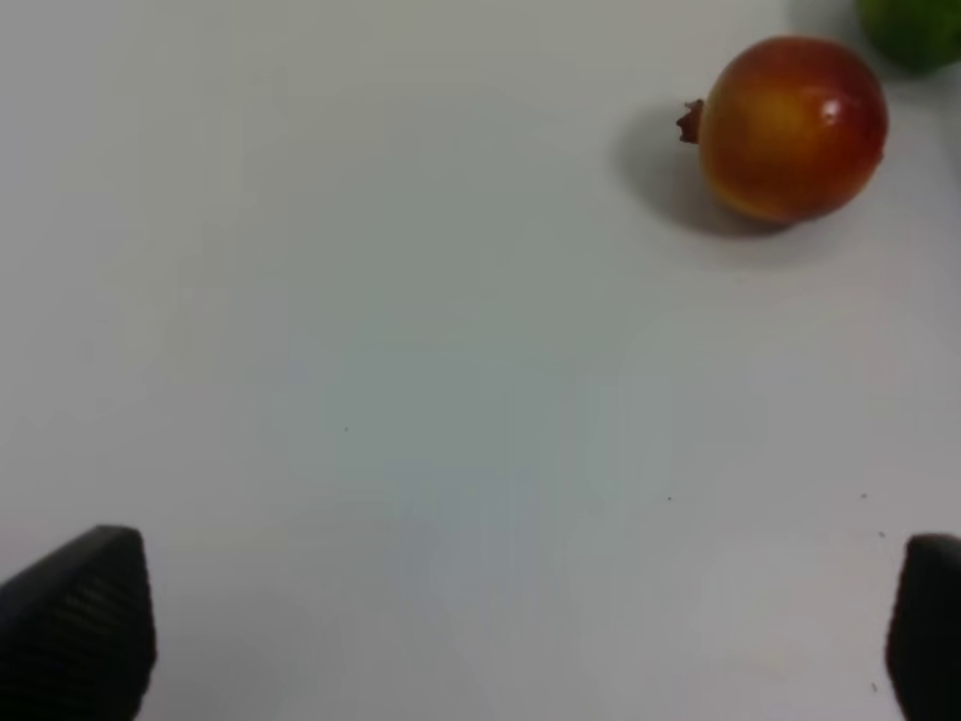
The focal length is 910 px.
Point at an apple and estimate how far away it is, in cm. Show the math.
Location: (792, 108)
Endpoints: (744, 52), (838, 208)
Size in the image = sqrt((838 - 744)**2 + (208 - 52)**2) = 182 px
Actual size ~ 8.0 cm
Distance = focal length * actual size / size in the image = 910 * 8.0 / 182 = 40.0 cm
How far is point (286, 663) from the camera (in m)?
0.345
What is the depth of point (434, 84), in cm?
49.3
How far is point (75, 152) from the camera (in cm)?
47.9
